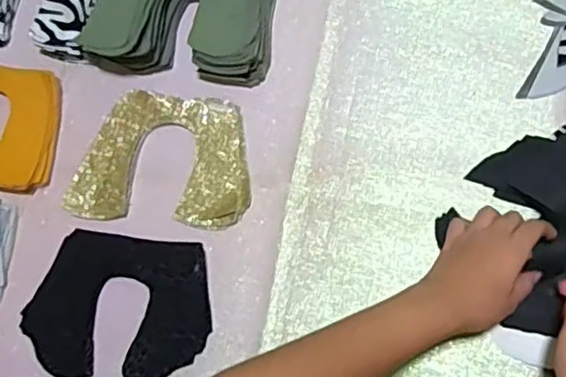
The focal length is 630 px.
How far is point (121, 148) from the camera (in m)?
0.601
